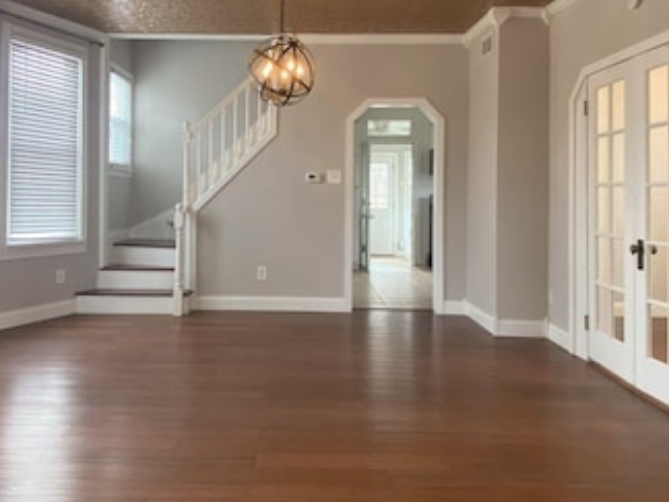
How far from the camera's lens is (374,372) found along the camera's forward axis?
13.1 ft

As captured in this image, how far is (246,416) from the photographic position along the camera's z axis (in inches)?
125

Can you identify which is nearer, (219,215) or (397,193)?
(219,215)

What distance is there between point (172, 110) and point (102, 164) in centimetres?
176

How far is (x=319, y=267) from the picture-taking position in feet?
19.4

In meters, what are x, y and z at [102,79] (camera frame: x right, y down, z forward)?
(-2.44, -1.80, 5.60)

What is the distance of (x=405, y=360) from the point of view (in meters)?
4.32

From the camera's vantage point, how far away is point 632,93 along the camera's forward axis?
11.8 feet

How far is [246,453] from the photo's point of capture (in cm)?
272

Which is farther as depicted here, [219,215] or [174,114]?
[174,114]

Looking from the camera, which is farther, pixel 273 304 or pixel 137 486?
pixel 273 304

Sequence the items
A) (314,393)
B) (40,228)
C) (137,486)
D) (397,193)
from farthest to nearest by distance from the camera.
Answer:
(397,193) > (40,228) > (314,393) > (137,486)

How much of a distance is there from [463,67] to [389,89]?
0.78m

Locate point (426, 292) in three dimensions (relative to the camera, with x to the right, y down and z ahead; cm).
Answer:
(111, 47, 726)

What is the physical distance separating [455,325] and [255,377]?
7.60 ft

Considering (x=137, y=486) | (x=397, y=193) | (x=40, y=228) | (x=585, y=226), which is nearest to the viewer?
(x=137, y=486)

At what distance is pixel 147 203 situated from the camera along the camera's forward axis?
7259mm

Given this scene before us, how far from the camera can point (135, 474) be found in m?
2.49

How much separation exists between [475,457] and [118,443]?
5.49 ft

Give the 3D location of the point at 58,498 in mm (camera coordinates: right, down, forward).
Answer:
(-1081, 947, 2275)

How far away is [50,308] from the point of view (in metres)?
5.30

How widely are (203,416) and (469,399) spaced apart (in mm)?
1555

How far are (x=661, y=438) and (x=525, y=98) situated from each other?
279 cm
